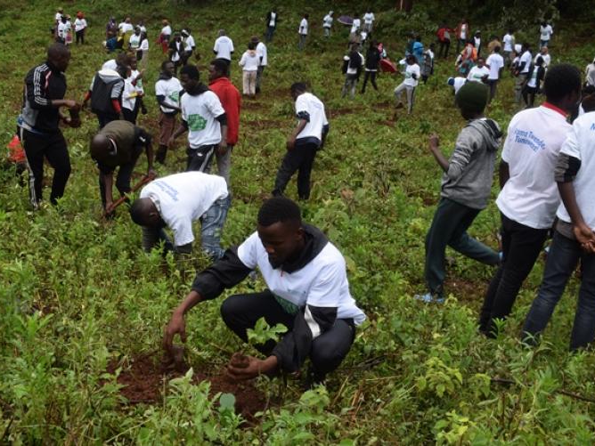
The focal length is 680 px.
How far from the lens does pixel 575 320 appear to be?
4.13 m

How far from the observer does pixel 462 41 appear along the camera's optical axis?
2325 cm

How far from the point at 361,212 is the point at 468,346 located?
11.8 ft

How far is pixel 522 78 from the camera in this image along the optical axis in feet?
55.4

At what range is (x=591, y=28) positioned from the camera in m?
24.3

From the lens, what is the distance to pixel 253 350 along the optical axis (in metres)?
3.97

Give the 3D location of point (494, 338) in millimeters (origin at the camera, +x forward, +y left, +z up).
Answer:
(4533, -1310, -769)

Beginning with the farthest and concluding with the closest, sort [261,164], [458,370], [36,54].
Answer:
[36,54] > [261,164] > [458,370]

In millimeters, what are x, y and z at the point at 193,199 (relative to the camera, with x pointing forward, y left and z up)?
(5164, 793, 177)

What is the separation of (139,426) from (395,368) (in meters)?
1.50

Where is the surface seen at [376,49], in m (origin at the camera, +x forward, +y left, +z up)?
(17.58, -2.04, 4.49)

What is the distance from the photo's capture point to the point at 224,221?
5.77 metres

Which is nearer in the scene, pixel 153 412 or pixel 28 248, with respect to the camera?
pixel 153 412

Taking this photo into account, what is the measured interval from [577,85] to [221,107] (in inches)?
159

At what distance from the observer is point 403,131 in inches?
512

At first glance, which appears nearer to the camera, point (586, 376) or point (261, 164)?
point (586, 376)

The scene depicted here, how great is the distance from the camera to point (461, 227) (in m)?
5.35

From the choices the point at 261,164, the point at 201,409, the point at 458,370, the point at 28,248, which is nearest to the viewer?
the point at 201,409

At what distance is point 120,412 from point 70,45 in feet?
73.4

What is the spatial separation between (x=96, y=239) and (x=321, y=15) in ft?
76.7

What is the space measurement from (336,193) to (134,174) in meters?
2.65

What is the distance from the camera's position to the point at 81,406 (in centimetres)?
288

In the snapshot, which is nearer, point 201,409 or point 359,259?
point 201,409
